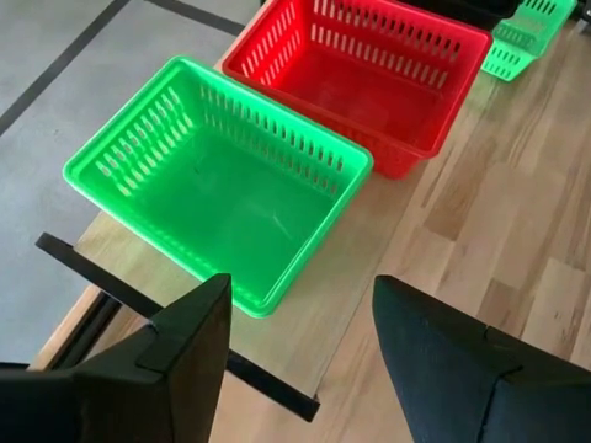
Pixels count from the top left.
How far is the green basket at (216, 191) beyond where the jaws currently end, along the gripper axis, in inches? Digits only. -> 7.4
Left or right: which way must the jaws travel to line up with the green basket at (216, 191)? -> left
